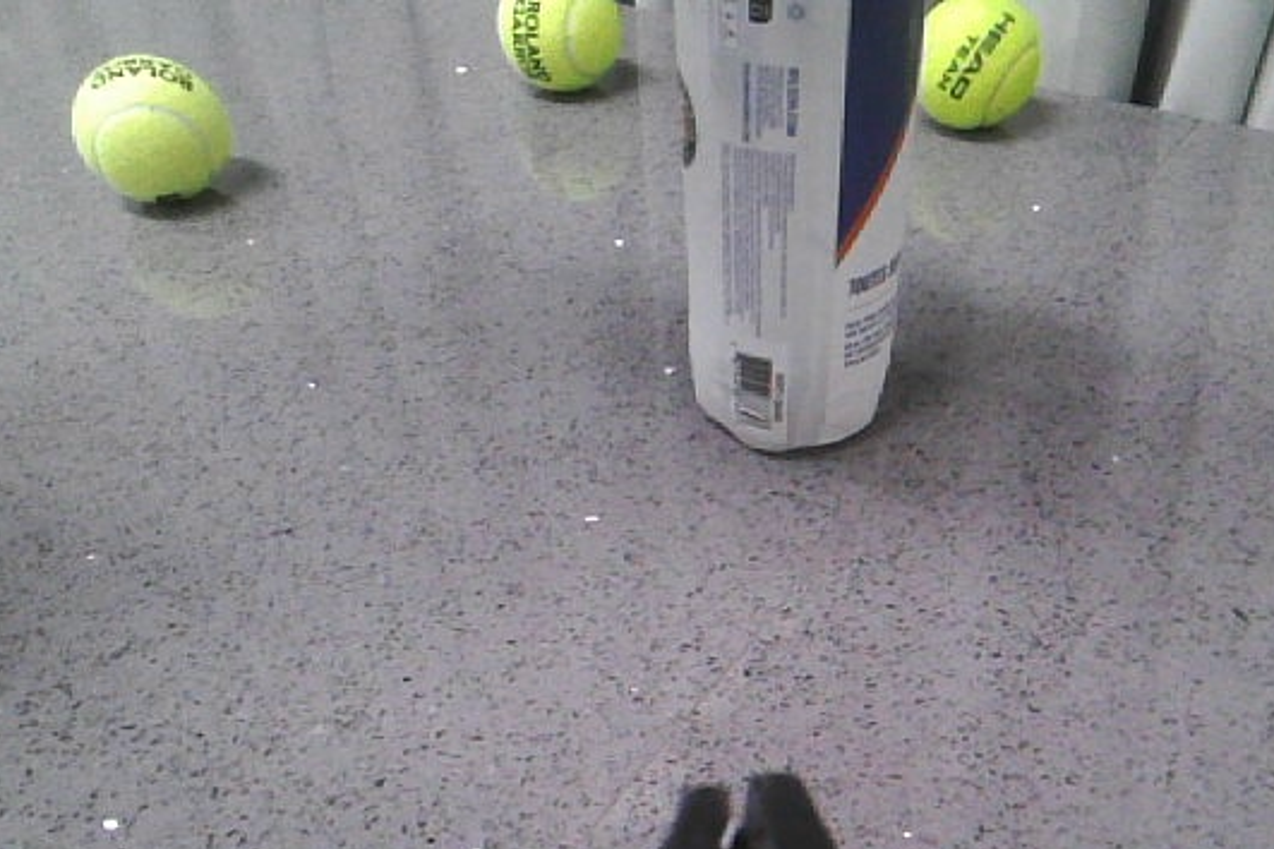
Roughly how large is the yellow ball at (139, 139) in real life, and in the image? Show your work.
True size ≈ 6.4 cm
Edges: (107, 178), (196, 75)
Size in pixels = √((196 − 107)² + (178 − 75)²) = 136 px
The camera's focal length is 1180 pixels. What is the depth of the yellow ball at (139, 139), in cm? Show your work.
Depth = focal length × true size ÷ size in pixels = 1180 × 6.4 ÷ 136 = 55.5 cm
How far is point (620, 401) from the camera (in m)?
0.46
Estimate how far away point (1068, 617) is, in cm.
36.5
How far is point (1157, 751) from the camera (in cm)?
32.7
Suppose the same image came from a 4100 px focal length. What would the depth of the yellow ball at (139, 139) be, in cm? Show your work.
Depth = focal length × true size ÷ size in pixels = 4100 × 6.4 ÷ 136 = 192.9 cm
